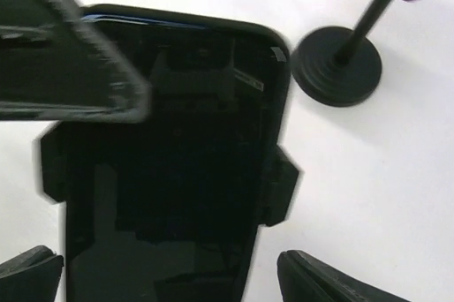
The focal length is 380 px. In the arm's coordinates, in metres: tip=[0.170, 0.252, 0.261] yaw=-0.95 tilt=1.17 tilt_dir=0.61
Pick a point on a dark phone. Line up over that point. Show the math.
Dark phone: pixel (165, 175)
Where the gripper would land: (168, 253)
Offset right in the image ≈ -0.001 m
Offset up in the image ≈ 0.024 m
Image right, in the arm's axes = (cos(yaw), sin(yaw)) = (cos(-0.95), sin(-0.95)) = (0.582, -0.813)
Image up, in the arm's axes = (-sin(yaw), cos(yaw)) = (0.813, 0.582)
Move = offset right × image right + offset up × image up = -0.001 × (0.582, -0.813) + 0.024 × (0.813, 0.582) = (0.019, 0.015) m
Target = tip + move = (0.170, 0.252) + (0.019, 0.015) = (0.189, 0.267) m
Length of the move = √(0.019² + 0.015²) = 0.024 m
Lined up before moving (within 0.02 m)? 0.024 ≥ 0.02, so no
